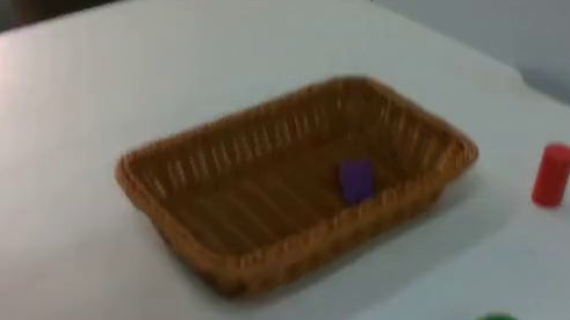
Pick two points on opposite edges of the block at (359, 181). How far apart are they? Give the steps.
Actual size ≈ 3.5 cm
Edge pixels: (339, 183), (375, 180)
Apparent size = √((375 − 339)² + (183 − 180)²) = 36 px
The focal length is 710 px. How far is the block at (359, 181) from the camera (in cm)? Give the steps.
Depth = focal length × actual size / apparent size = 710 × 3.5 / 36 = 69.0 cm
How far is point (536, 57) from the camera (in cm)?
90.6
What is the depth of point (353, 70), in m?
0.907
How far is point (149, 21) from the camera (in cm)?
99.2
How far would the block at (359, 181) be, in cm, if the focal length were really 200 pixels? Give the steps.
Depth = focal length × actual size / apparent size = 200 × 3.5 / 36 = 19.4 cm
